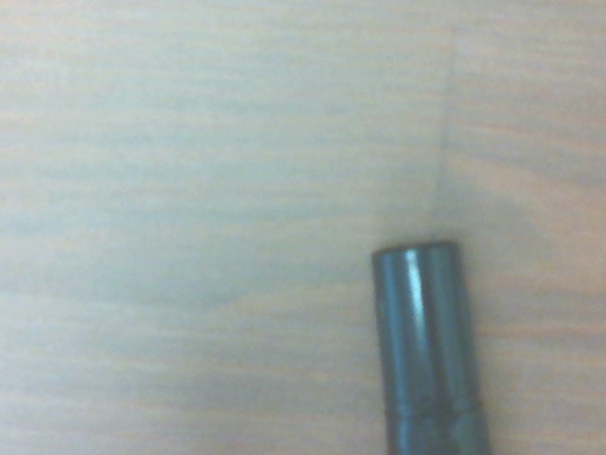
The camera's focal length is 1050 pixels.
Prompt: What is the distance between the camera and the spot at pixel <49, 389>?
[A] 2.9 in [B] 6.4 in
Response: B

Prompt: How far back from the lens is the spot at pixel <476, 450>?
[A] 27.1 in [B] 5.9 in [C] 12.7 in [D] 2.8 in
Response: B

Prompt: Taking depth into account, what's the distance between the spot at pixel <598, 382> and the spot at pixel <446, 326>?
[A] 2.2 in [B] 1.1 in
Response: B

